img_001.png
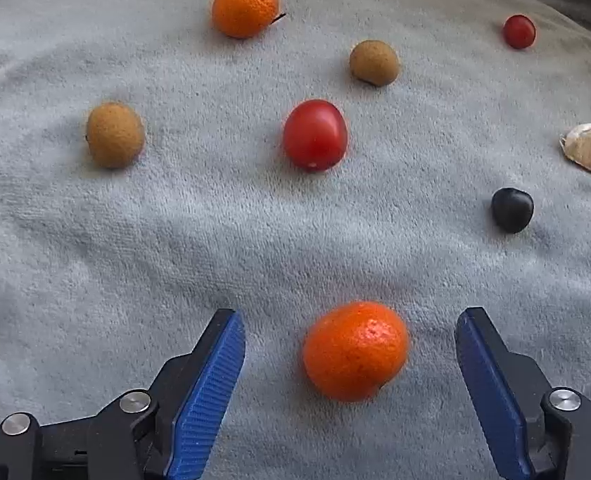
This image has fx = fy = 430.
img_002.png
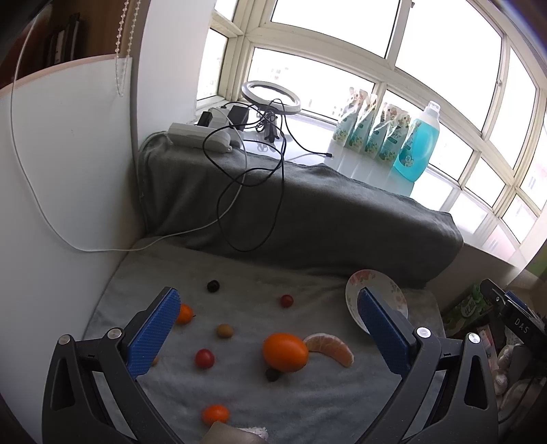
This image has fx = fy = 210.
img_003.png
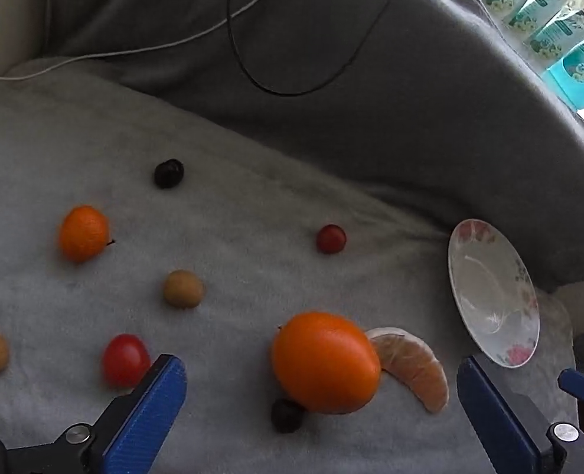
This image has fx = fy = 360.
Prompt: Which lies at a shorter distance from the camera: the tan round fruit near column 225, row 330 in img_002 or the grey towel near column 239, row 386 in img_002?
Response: grey towel

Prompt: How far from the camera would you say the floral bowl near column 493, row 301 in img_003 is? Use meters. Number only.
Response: 0.385

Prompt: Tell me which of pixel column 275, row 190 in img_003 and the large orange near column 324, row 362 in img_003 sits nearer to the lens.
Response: large orange near column 324, row 362 in img_003

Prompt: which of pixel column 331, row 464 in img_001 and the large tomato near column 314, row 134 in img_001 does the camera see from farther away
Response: large tomato near column 314, row 134 in img_001

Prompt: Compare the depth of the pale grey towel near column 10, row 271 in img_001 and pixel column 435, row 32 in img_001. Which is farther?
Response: pixel column 435, row 32 in img_001

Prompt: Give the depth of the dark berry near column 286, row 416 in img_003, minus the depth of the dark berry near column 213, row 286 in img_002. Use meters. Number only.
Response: -0.155

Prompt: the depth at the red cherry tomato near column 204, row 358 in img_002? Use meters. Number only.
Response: 0.266

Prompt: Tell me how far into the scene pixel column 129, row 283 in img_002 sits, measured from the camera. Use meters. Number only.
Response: 0.337

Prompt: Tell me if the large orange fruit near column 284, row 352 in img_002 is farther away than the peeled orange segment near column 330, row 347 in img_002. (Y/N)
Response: N

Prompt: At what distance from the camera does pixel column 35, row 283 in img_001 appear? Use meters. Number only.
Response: 0.161

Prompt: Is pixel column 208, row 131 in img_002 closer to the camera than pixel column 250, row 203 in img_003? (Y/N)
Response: N

